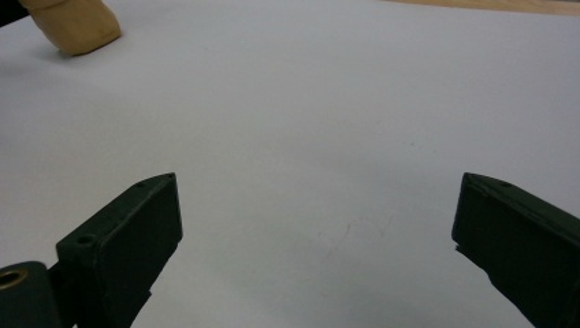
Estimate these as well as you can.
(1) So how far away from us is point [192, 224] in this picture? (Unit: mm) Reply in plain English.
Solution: Point [192, 224] lies at roughly 180 mm from the camera.
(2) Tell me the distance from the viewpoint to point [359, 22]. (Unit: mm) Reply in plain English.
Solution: In camera coordinates, point [359, 22] has a depth of 337 mm.
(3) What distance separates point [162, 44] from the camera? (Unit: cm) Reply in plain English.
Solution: From the lens, point [162, 44] is about 35.7 cm away.
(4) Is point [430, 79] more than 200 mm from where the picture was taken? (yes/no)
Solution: yes
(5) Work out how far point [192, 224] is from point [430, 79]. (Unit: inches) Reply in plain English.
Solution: Between point [192, 224] and point [430, 79], the distance is 8.7 in.
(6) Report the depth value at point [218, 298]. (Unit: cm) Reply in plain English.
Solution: The camera sees point [218, 298] at a depth of 14.8 cm.
